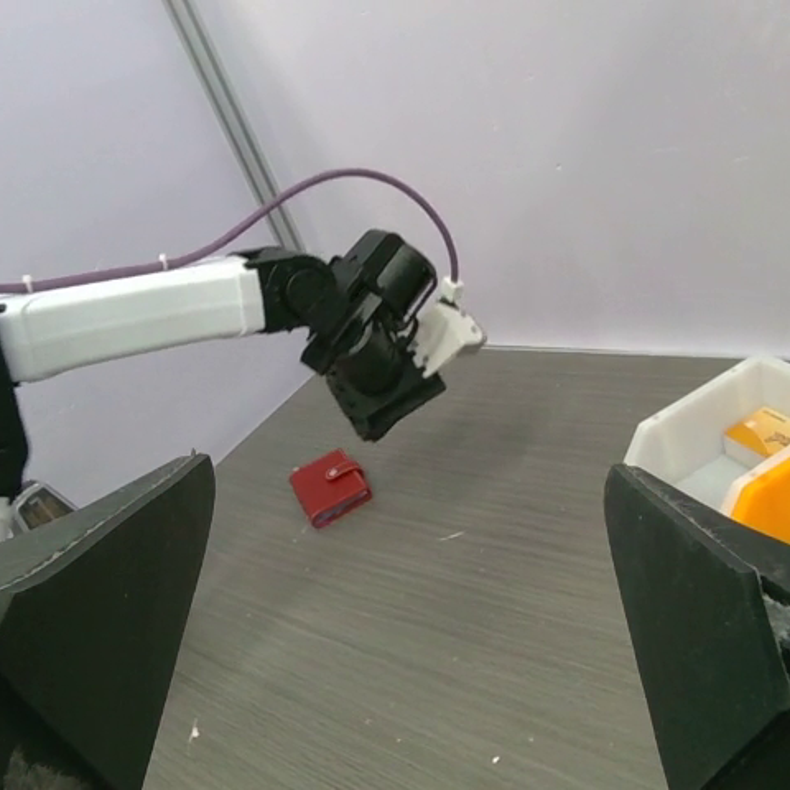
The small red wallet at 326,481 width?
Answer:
roughly 8.1 cm
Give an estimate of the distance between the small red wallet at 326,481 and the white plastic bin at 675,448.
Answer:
roughly 39.5 cm
